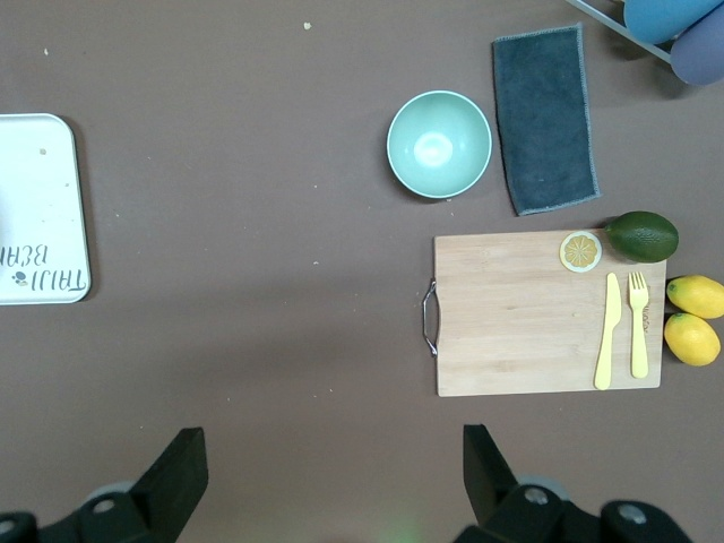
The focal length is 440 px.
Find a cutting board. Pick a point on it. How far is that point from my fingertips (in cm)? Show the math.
Where the fingertips would meet: pixel (335, 432), depth ~ 16.4 cm
Cutting board: pixel (522, 317), depth ~ 63.1 cm
Ahead = object depth - fingertip depth = 63.1 - 16.4 = 46.7 cm
Right of the fingertips ~ 23.9 cm
Down from the fingertips ~ 0.4 cm
Straight-line distance = sqrt(ahead**2 + right**2 + down**2) = sqrt(46.7**2 + 23.9**2 + 0.4**2) = 52.5 cm
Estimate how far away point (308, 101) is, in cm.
59.6
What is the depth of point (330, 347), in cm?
64.6
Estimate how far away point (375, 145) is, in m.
0.604
